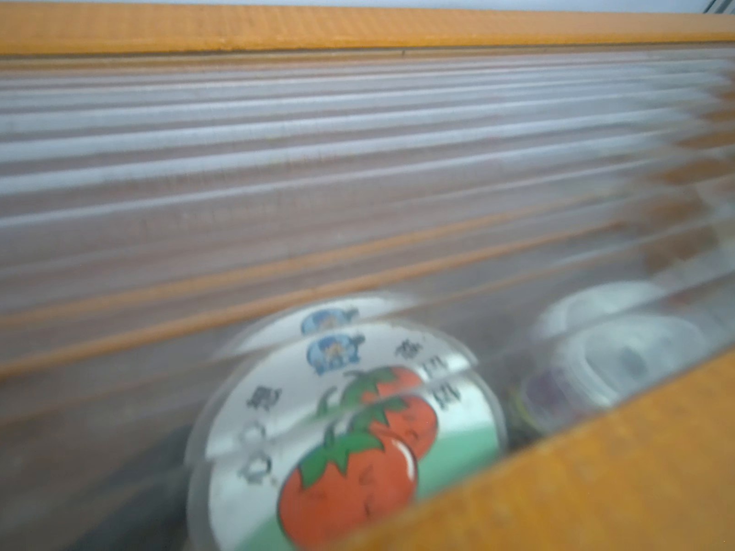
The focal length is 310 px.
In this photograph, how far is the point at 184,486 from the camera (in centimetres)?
7.7

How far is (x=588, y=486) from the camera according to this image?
2.88 inches

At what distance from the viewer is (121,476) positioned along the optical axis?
135 mm

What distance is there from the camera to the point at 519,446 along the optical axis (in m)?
0.103

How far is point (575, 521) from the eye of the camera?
0.068 meters

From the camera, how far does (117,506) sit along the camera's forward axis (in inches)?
2.57

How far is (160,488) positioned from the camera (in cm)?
7.8

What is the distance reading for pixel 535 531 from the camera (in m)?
0.067

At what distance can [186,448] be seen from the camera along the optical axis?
8.6 centimetres
